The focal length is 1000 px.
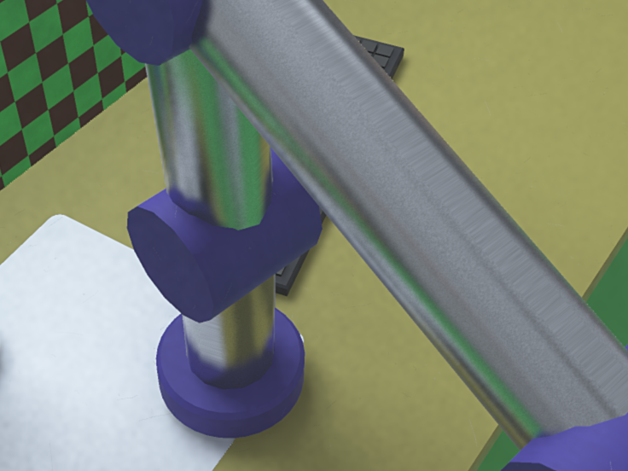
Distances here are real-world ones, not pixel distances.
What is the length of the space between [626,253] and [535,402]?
4.514ft

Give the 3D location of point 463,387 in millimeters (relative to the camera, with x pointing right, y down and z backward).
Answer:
(123, 125, -817)

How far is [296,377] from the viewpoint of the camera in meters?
0.778

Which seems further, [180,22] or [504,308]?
[180,22]

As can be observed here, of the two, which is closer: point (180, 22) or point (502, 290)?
point (502, 290)

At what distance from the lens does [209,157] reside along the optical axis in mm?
586

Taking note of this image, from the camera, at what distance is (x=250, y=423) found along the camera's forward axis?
76.3cm

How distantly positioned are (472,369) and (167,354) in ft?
1.251

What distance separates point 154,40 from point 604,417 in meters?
0.283

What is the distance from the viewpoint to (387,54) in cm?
107.1

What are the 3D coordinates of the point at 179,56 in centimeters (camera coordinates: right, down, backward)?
(-7.2, -9.6, -53.7)

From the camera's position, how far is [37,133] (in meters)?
1.468

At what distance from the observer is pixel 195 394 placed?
0.763m

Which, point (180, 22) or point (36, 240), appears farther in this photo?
point (36, 240)

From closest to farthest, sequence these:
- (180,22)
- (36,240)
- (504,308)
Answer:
(504,308)
(180,22)
(36,240)

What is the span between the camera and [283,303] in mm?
867

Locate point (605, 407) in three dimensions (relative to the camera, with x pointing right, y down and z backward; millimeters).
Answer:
(126, 74, -431)

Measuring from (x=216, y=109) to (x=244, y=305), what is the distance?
17.6cm

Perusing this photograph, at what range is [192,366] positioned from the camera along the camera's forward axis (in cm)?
76.9

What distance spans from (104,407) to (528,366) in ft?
1.464

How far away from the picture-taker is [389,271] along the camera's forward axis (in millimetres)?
468

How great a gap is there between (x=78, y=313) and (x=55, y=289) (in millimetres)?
34

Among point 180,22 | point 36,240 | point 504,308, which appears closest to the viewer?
point 504,308
